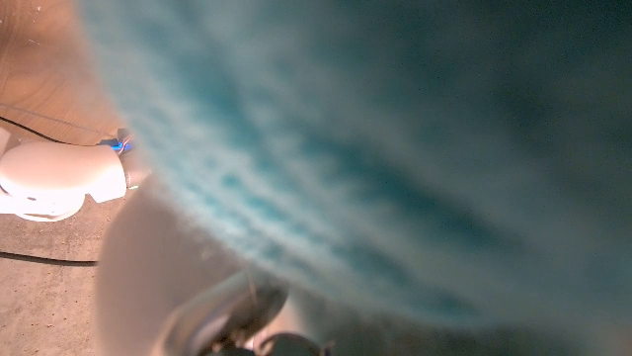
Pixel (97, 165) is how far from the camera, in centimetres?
29.8
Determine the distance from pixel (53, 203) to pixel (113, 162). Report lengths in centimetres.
7.4
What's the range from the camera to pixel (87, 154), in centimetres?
29.7
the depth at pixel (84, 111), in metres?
0.550
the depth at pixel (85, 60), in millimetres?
396
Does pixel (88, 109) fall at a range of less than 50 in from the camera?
Yep
